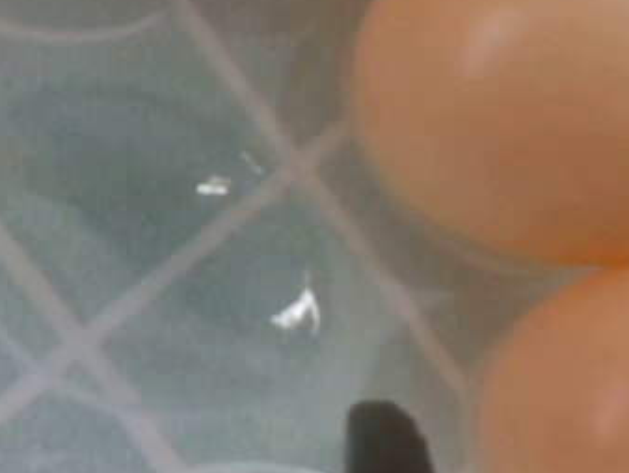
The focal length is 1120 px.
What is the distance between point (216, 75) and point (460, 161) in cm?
3.7

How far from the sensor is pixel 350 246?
15.7 centimetres

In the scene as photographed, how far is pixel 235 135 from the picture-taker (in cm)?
15.3

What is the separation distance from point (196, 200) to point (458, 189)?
0.034 meters

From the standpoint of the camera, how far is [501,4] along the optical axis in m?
0.138

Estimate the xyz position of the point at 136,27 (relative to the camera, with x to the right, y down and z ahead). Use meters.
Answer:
(-0.024, -0.028, 0.149)

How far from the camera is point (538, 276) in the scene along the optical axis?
0.169m

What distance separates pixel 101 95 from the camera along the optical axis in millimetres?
146

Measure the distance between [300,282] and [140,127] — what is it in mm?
30

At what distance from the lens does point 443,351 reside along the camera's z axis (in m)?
0.160

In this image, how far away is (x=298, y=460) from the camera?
0.149 meters

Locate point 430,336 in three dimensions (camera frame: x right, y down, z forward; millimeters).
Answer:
(16, 14, 160)

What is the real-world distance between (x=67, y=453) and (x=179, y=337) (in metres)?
0.021

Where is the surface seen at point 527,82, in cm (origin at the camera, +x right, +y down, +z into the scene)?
(2.5, -1.8, 13.5)

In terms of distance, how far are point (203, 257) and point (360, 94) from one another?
0.030 m

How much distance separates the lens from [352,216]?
0.158m

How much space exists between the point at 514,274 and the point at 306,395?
0.124 ft

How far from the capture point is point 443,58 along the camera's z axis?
0.455 ft
